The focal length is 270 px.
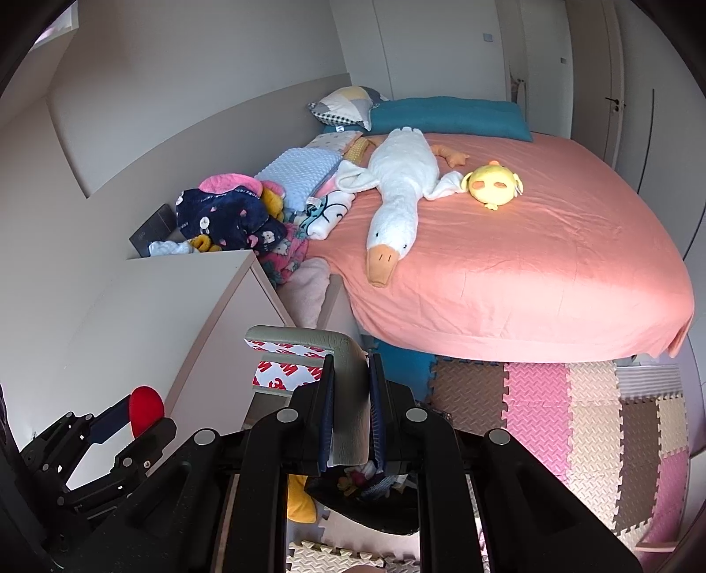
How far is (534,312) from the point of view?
678 mm

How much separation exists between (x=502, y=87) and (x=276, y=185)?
103.47 inches

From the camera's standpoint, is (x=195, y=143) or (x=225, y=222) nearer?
(x=225, y=222)

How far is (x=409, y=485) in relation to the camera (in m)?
0.672

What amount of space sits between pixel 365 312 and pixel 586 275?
72.5 centimetres

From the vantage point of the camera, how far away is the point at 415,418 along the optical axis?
0.073 metres

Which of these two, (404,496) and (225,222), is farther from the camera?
(404,496)

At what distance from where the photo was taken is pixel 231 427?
0.361 meters

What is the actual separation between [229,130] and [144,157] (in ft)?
1.398

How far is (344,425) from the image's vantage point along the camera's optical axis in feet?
0.326

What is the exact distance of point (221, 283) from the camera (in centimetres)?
36.4

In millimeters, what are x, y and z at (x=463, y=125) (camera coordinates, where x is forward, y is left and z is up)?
(1358, -697, 1078)

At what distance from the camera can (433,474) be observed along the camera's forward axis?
0.170 feet

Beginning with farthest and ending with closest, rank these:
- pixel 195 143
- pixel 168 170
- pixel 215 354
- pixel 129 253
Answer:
1. pixel 195 143
2. pixel 168 170
3. pixel 129 253
4. pixel 215 354

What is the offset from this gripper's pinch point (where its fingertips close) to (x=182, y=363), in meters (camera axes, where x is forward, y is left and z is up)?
(0.150, 0.211, -0.046)

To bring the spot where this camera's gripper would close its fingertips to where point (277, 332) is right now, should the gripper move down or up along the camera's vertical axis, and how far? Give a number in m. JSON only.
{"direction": "up", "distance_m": 0.019}

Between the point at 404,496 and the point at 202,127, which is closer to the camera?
the point at 404,496

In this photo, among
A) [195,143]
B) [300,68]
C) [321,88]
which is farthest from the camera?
[321,88]

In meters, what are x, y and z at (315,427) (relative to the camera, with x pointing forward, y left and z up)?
(0.073, 0.011, -0.039)

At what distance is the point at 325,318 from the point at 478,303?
17.19 inches

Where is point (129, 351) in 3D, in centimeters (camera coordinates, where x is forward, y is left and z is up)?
(31.1, 34.9, -8.7)

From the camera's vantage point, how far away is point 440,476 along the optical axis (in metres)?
0.051

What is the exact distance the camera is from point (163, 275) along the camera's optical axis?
1.406 feet

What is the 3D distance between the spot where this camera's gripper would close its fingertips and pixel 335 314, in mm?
641

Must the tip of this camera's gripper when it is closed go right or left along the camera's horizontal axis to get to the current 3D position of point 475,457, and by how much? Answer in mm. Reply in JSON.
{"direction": "right", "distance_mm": 34}

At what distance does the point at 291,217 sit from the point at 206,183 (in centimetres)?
30.3

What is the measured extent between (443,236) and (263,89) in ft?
3.727
